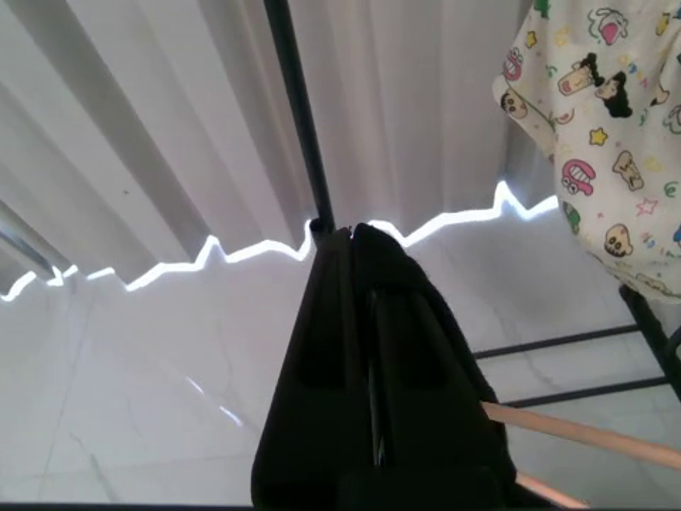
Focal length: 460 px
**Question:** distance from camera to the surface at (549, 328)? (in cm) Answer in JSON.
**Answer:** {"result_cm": 129.1}

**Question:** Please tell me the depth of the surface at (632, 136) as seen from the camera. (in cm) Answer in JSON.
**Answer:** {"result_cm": 59.7}

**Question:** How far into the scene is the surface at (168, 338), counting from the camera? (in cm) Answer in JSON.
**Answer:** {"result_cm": 142.6}

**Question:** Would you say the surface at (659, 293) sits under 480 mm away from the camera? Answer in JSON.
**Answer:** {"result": false}

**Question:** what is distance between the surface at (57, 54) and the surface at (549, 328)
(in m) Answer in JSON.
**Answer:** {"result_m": 1.376}

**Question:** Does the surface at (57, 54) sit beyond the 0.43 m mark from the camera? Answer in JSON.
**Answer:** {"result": true}

